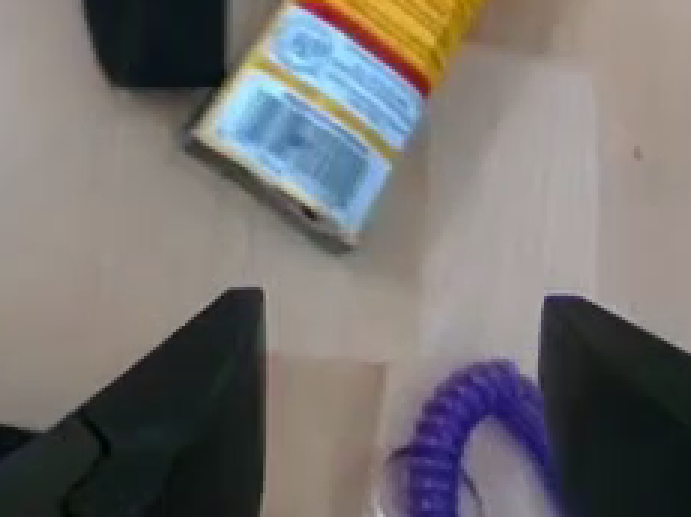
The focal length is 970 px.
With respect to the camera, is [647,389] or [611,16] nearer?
[647,389]

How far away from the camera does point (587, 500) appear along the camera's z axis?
0.095 metres

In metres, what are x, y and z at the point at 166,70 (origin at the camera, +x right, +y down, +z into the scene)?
(-0.032, -0.033, 0.168)

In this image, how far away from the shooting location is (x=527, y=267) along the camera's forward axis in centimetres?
20.9

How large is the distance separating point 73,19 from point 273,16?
3.7cm

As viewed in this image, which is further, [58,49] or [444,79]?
[444,79]

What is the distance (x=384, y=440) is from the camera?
7.48 inches

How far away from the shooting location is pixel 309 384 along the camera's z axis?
18.5cm

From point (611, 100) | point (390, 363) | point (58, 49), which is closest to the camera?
point (58, 49)

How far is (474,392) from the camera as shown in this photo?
19.0 cm

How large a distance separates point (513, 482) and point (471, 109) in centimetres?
7.7

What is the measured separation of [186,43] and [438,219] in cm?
6.5

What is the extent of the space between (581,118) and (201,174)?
0.090 meters

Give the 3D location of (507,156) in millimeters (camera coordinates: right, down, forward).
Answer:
(35, -22, 210)

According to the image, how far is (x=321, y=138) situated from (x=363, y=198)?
0.014 metres

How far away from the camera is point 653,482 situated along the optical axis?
81mm

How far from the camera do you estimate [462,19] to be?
0.625 ft

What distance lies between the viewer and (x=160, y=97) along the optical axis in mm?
179

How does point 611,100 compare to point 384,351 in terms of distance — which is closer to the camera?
point 384,351

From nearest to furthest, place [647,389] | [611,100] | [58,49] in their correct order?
[647,389] < [58,49] < [611,100]

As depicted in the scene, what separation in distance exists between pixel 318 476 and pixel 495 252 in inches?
2.34

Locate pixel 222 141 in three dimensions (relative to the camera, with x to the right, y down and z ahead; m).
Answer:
(-0.022, -0.021, 0.170)

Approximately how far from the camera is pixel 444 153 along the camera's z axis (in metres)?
0.203
